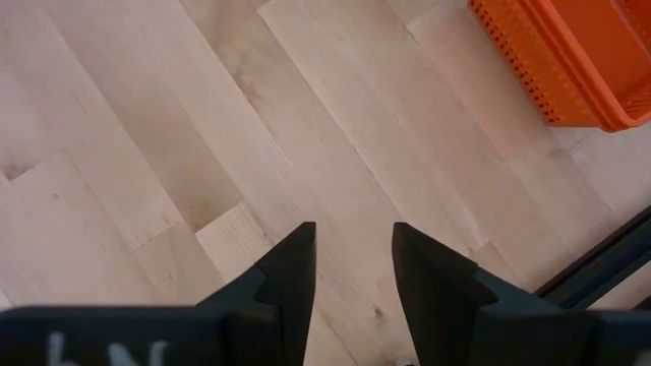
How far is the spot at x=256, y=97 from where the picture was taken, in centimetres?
~25.8 centimetres
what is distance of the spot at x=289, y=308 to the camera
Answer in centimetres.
~6.4 centimetres
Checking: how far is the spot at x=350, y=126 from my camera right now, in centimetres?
~26.0 centimetres
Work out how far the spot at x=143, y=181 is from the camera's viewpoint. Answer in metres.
~0.251 metres
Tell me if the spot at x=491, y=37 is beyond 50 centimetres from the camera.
no
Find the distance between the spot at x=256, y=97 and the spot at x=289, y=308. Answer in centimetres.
~22.1 centimetres
